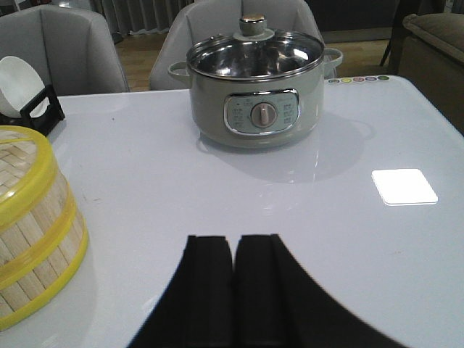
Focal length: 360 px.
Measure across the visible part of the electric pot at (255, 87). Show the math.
True size ≈ 25.7 cm
Opposite edges: (187, 52), (318, 118)
Size in pixels = √((318 - 187)² + (118 - 52)²) = 147 px
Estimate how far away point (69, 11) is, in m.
0.935
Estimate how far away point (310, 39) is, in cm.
63.2
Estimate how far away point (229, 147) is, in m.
0.644
